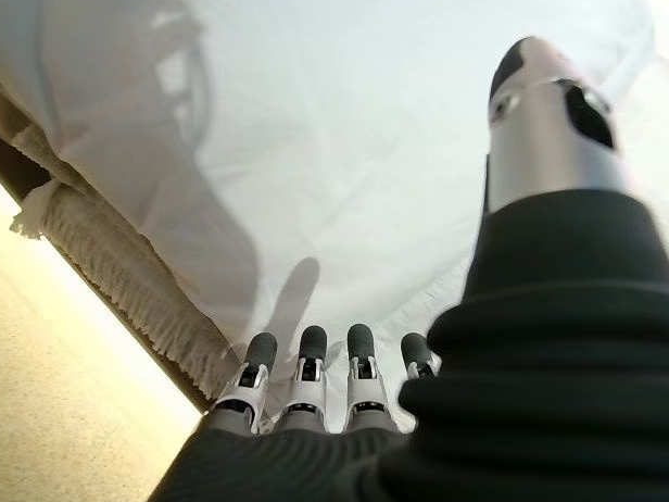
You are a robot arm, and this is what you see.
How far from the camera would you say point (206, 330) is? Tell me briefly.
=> The depth is 24.9 centimeters.
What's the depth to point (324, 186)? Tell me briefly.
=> 21.8 centimeters from the camera.
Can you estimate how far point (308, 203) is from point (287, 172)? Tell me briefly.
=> About 2.4 centimeters.
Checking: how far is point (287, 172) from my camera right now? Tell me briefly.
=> The depth is 21.4 centimeters.
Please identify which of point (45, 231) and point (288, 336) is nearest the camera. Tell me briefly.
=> point (288, 336)
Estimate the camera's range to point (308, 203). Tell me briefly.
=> The camera is 21.9 centimeters from point (308, 203).
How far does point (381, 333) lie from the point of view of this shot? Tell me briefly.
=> Estimated at 22.7 centimeters.
